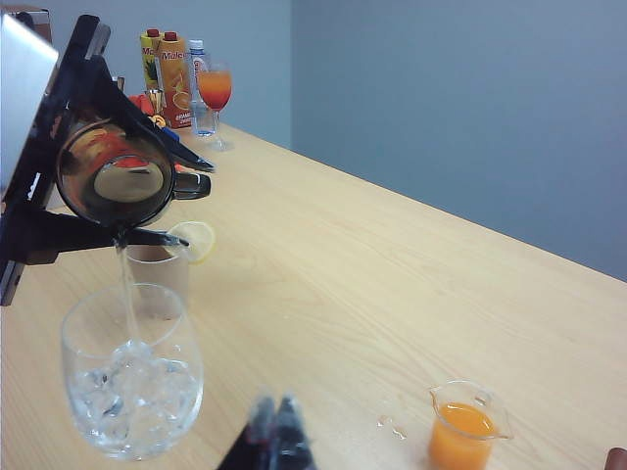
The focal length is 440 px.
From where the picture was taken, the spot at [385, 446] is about 40.5 centimetres away.
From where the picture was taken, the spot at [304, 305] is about 57.8 centimetres away.
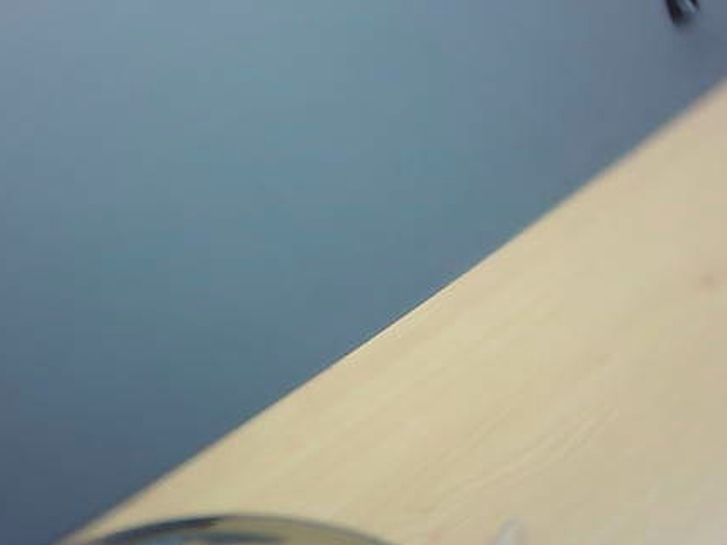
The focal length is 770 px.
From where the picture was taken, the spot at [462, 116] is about 158.5 centimetres away.
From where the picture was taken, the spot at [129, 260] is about 129.9 centimetres away.
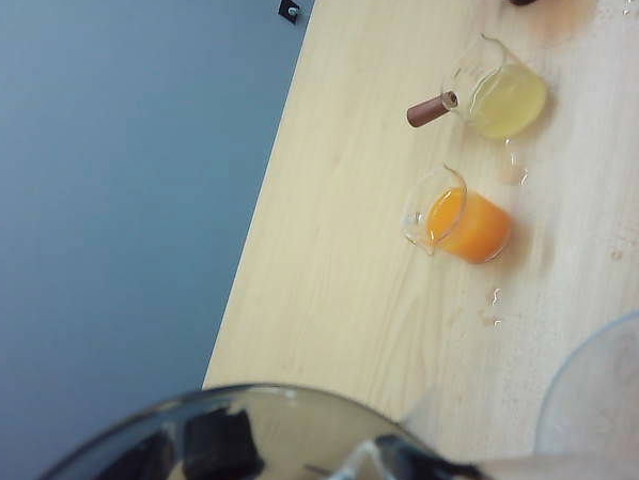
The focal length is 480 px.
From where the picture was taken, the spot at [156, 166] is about 147.7 centimetres away.
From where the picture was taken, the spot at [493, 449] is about 31.8 centimetres away.
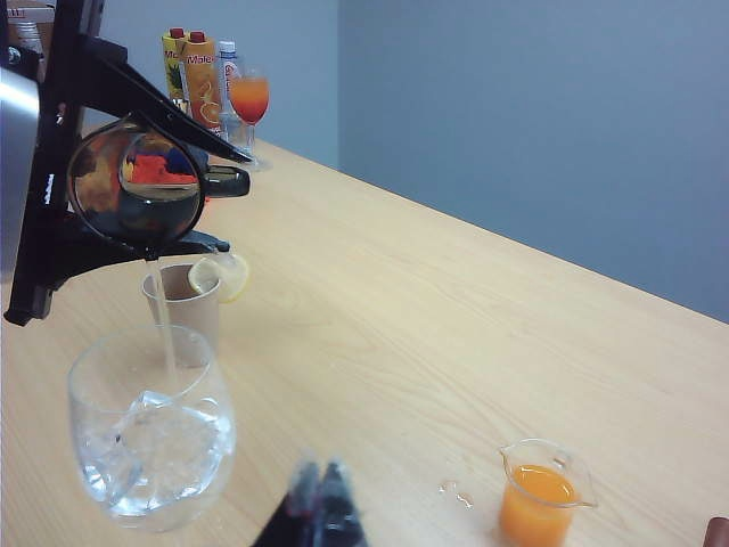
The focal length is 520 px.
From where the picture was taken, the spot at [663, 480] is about 43.8 centimetres away.
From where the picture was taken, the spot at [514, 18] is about 159.5 centimetres away.
